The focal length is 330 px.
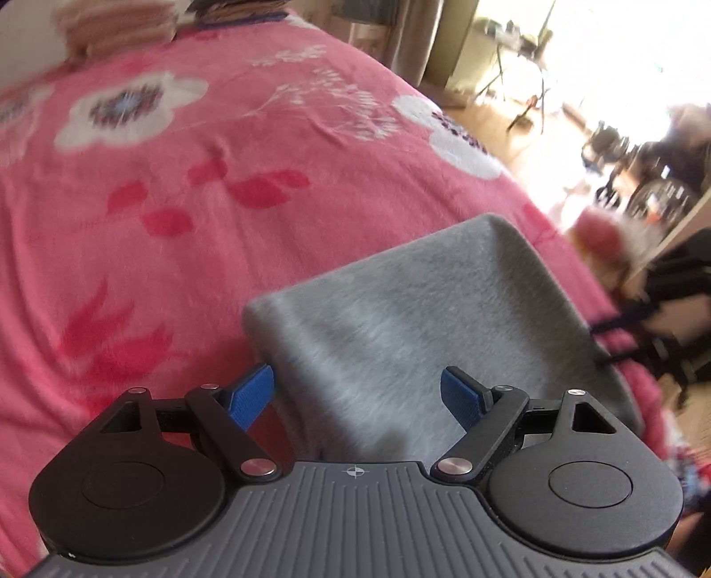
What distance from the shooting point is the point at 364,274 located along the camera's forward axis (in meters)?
0.20

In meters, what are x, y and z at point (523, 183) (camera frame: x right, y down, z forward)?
(0.766, -0.502, 1.350)

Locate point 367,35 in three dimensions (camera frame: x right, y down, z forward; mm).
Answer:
(50, -1343, 1369)

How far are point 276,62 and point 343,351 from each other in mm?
512

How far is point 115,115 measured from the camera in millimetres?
317

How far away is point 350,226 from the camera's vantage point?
0.27 m

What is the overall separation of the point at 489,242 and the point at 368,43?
174.8cm

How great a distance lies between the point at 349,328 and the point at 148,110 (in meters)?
0.41

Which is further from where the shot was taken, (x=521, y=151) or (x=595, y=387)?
(x=521, y=151)

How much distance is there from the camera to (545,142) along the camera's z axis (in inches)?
67.50

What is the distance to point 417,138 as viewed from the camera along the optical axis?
0.38m

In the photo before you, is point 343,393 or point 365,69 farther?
point 365,69

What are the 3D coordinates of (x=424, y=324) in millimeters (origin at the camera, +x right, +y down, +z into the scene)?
(38, 19, 189)

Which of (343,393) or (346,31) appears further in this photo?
(346,31)

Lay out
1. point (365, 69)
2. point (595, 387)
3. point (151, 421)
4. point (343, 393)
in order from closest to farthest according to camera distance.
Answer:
point (151, 421) < point (343, 393) < point (595, 387) < point (365, 69)

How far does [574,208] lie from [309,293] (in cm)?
168.3

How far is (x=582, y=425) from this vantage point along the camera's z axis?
0.235 feet

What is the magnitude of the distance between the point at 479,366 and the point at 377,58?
1898mm

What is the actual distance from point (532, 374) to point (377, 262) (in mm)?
123

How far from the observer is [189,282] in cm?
21.8

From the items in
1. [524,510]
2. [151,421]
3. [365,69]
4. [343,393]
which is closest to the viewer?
[524,510]

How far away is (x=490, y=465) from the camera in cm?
6.3

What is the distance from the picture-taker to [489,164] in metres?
0.39
